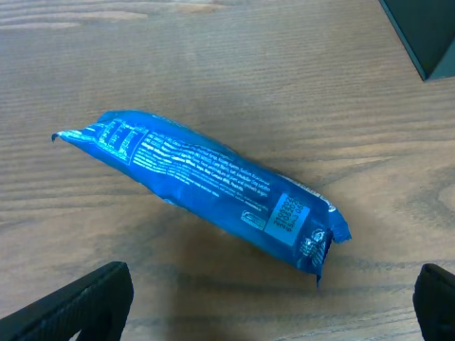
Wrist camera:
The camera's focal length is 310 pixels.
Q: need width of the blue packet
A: roughly 0.044 m
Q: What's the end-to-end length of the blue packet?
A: roughly 0.156 m
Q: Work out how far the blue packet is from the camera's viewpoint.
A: roughly 0.166 m
